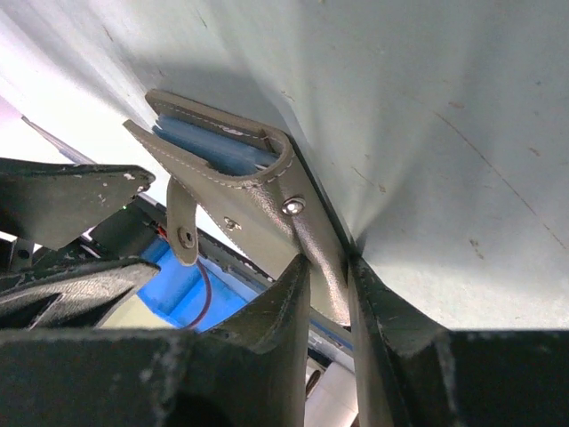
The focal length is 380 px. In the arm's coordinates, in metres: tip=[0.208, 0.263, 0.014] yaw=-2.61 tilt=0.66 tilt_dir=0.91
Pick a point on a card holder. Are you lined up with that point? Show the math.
Card holder: at (264, 208)
Spot straight below the gripper: (338, 249)
Error right in the picture: about -0.016 m
Error up in the picture: about 0.041 m
Picture right, in the arm's axes = (cos(yaw), sin(yaw)) = (cos(-2.61), sin(-2.61)) = (-0.862, -0.507)
Picture up, in the arm's axes = (-sin(yaw), cos(yaw)) = (0.507, -0.862)
Move = error right * picture right + error up * picture up = -0.016 * (-0.862, -0.507) + 0.041 * (0.507, -0.862) = (0.035, -0.027) m
Target = tip + move = (0.208, 0.263) + (0.035, -0.027) = (0.243, 0.236) m
Length of the move = sqrt(0.035^2 + (-0.027)^2) = 0.044 m
Lined up (within 0.02 m)? 0.044 >= 0.02, so no
